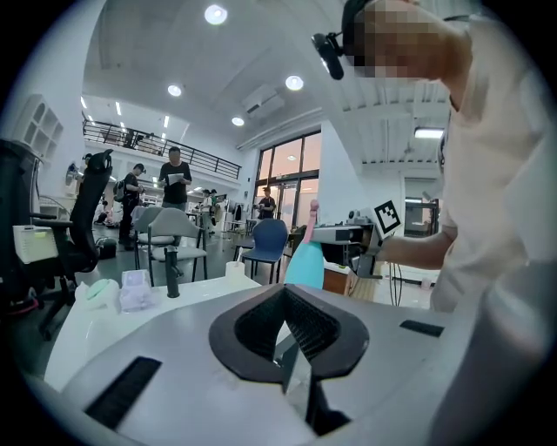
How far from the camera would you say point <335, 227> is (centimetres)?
Approximately 23.6 cm
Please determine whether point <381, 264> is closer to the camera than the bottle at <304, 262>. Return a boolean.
False
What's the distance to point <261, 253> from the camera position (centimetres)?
Approximately 144.8 cm
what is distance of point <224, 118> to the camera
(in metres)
Approximately 5.162 m
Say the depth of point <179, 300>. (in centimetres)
Approximately 34.2 cm
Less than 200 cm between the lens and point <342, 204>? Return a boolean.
False
